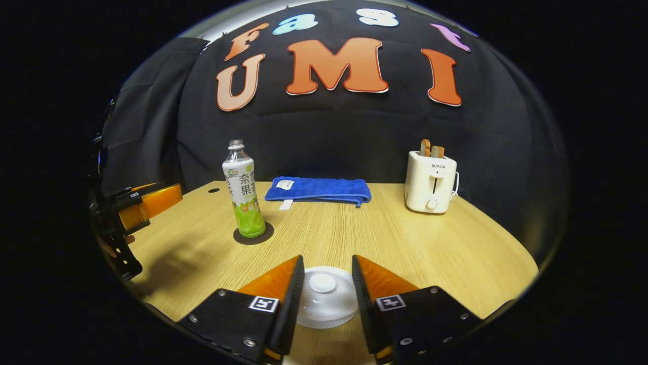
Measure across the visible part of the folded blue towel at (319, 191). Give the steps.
Physical size ≈ 34.2 cm
Edges: (268, 190), (370, 193)
Size in the image = √((370 - 268)² + (193 - 190)²) = 102 px
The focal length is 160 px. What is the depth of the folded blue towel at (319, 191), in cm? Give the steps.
Depth = focal length · physical size / size in the image = 160 · 34.2 / 102 = 53.6 cm
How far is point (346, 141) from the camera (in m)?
0.581
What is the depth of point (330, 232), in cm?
33.0
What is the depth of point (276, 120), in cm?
57.9
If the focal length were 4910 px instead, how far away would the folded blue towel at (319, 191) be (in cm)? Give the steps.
Depth = focal length · physical size / size in the image = 4910 · 34.2 / 102 = 1646.3 cm
